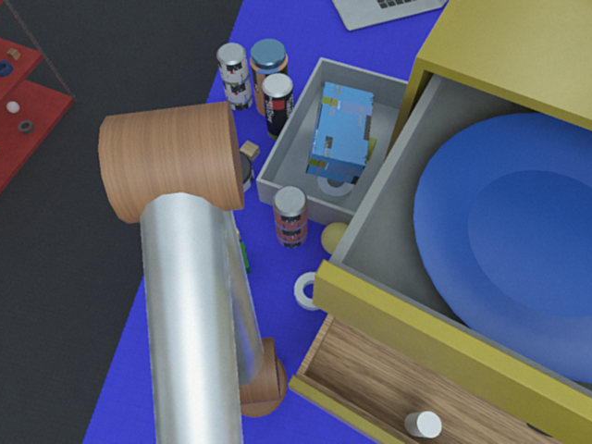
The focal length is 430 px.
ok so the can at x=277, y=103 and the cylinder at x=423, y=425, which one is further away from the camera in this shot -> The can.
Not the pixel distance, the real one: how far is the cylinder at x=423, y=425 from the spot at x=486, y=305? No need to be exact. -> 23 centimeters.
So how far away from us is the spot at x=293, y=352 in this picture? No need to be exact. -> 68 centimeters.
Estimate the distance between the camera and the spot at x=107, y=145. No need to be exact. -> 26 centimeters.
